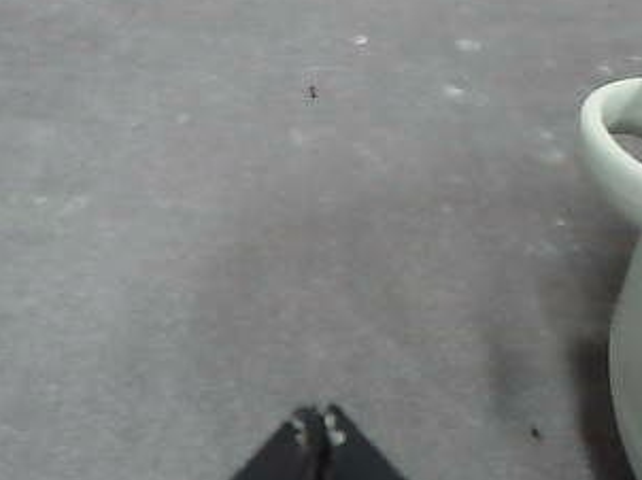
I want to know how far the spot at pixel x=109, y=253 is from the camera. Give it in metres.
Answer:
0.369 metres.
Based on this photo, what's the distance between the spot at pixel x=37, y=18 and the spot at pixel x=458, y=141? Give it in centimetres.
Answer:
27.1 centimetres.
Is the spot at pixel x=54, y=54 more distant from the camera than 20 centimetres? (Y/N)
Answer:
Y.
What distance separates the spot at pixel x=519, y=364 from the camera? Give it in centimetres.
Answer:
33.0 centimetres.
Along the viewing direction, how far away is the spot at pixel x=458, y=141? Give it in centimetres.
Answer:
46.8 centimetres.
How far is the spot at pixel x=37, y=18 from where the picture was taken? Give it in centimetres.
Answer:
57.4 centimetres.
